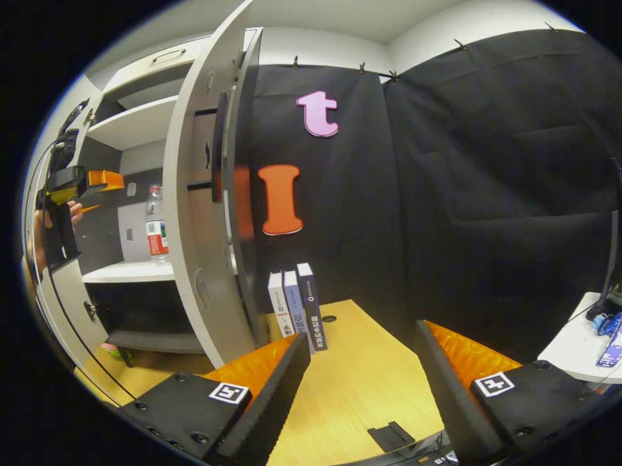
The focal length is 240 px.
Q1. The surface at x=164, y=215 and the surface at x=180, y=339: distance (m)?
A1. About 0.584 meters

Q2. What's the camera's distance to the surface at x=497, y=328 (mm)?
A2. About 598 millimeters

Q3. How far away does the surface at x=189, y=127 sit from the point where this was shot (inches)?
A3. About 8.0 inches

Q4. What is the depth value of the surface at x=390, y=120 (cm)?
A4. About 96.1 centimeters

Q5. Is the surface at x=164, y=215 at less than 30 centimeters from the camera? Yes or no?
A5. Yes

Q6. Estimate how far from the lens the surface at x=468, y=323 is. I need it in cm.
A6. About 71.9 centimeters

